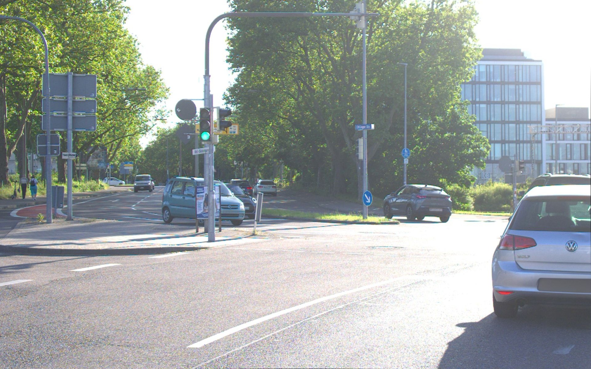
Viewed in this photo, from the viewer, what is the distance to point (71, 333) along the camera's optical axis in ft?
33.1

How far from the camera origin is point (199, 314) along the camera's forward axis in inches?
450

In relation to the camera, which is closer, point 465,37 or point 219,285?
point 219,285

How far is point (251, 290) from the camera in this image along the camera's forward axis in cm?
1394

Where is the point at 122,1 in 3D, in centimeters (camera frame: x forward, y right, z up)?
(7962, -1292, 1341)

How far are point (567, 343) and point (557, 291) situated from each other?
65 centimetres

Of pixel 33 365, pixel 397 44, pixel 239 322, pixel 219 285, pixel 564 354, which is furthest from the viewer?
pixel 397 44

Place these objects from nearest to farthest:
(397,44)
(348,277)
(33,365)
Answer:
(33,365) → (348,277) → (397,44)

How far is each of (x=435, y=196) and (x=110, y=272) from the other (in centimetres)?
3081

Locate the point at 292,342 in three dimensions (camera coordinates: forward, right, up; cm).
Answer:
(958, -1, -146)

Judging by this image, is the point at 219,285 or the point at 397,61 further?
the point at 397,61

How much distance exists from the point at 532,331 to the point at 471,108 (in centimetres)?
5972

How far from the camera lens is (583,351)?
367 inches

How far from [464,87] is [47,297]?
57.2 m

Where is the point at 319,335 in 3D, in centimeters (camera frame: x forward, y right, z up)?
(998, 25, -146)

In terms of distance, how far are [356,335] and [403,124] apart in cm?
5998

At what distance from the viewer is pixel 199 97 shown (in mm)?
28738

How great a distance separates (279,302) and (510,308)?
292 centimetres

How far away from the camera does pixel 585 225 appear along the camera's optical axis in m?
10.1

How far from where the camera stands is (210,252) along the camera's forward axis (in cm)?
2101

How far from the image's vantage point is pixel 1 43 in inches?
2577

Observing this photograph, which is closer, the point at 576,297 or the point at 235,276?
the point at 576,297

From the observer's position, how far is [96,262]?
18.4 meters
